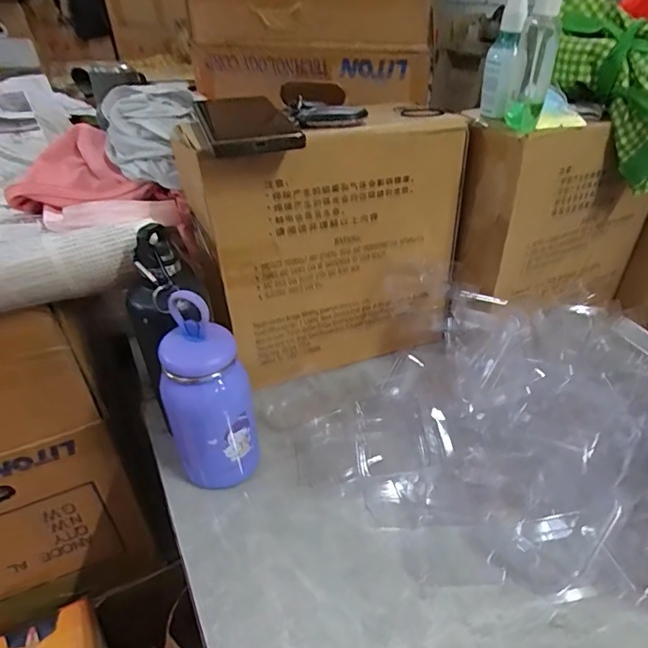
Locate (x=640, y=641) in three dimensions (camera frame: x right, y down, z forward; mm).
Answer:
(241, 242, 317)

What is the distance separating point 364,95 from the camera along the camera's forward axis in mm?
712

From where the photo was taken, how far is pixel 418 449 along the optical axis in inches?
18.47

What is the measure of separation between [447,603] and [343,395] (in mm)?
245

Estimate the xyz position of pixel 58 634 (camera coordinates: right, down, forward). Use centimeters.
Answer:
(-33.8, 40.1, 61.4)

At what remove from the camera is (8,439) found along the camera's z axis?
537mm

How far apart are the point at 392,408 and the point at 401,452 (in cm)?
5.4

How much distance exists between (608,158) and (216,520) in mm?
572

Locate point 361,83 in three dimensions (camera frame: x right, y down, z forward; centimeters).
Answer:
(5.7, -32.3, 70.1)

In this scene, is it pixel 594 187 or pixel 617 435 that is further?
pixel 594 187

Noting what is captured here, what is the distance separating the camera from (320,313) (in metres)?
0.57

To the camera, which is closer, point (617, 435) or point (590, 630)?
point (590, 630)

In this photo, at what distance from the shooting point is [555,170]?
1.686 feet

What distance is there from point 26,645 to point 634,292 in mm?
952

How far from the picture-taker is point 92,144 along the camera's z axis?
643 millimetres

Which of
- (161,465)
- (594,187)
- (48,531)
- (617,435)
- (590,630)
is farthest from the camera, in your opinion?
(48,531)

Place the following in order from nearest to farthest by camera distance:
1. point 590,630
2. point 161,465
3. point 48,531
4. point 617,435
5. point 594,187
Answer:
point 590,630, point 617,435, point 161,465, point 594,187, point 48,531

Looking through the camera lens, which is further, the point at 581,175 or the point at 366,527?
the point at 581,175

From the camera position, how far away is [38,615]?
2.230ft

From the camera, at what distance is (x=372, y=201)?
0.52 meters

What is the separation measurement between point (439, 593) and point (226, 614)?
171 mm

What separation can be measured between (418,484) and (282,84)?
57.0cm

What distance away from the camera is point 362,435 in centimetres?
49.0
